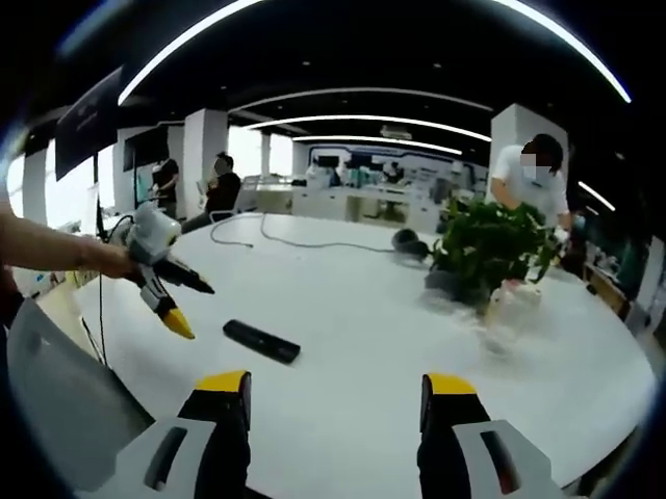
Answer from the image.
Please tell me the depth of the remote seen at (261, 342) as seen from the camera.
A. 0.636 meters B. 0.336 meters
B. 0.336 meters
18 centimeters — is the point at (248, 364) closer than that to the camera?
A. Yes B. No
B. No
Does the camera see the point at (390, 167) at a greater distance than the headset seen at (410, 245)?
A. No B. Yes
B. Yes
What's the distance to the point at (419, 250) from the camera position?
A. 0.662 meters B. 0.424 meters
A. 0.662 meters
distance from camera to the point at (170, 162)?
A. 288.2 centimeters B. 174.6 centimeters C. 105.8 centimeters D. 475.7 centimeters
B. 174.6 centimeters
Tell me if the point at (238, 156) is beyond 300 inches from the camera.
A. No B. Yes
A. No
